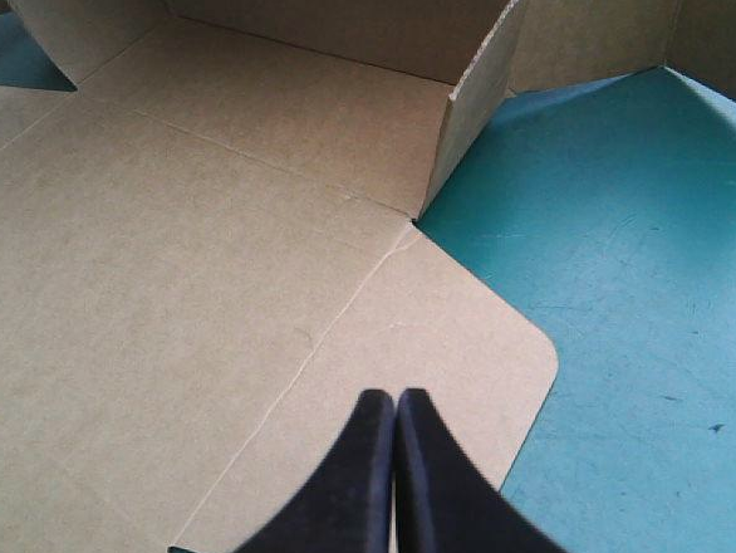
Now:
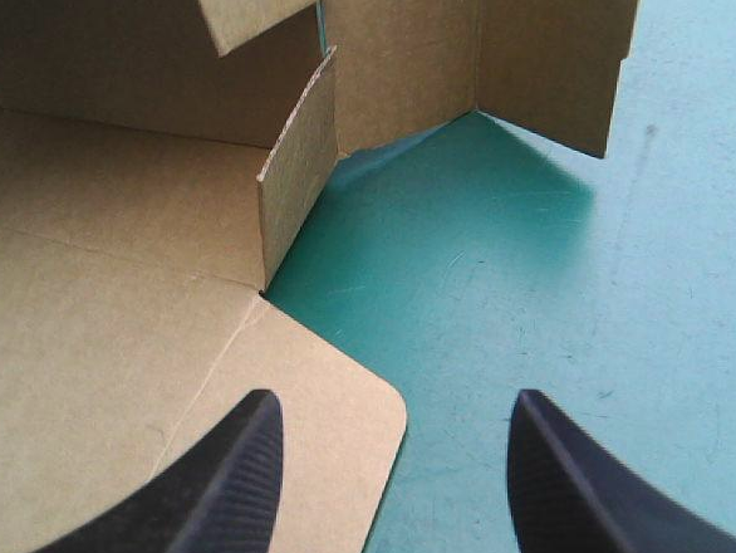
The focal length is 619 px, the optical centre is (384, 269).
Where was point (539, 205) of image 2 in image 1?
[728, 178]
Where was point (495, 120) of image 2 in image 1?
[685, 79]
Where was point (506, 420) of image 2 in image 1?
[666, 398]
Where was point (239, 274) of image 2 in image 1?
[392, 200]
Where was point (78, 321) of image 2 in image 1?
[235, 221]
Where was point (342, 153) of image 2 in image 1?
[509, 92]
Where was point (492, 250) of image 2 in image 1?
[668, 218]
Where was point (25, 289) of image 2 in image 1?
[188, 183]
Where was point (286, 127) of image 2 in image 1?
[482, 48]
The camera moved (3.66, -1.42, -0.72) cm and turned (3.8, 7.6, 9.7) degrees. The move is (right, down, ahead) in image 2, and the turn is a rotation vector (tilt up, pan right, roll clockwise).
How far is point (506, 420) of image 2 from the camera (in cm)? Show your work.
In image 1: (666, 398)
Lens distortion: small
Without the rotation = (666, 398) rotated by (-3.8, -7.6, -9.7) degrees = (595, 392)
Parallax in x = 595 - 506 = 89 px
Pixels from centre = 595 - 384 = 211 px
Depth = (focal length * move right - pixels from centre * move ahead) / parallax = (619 * 3.66 - 211 * (-0.72)) / 89 = (2265.54 - (-151.92)) / 89 = 2417.46 / 89 = 27.2 cm
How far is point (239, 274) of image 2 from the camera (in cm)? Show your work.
In image 1: (392, 200)
Lens distortion: small
Without the rotation = (392, 200) rotated by (-3.8, -7.6, -9.7) degrees = (302, 247)
Parallax in x = 302 - 239 = 63 px
Pixels from centre = 302 - 384 = -82 px
Depth = (focal length * move right - pixels from centre * move ahead) / parallax = (619 * 3.66 - (-82) * (-0.72)) / 63 = (2265.54 - 59.04) / 63 = 2206.5 / 63 = 35.0 cm
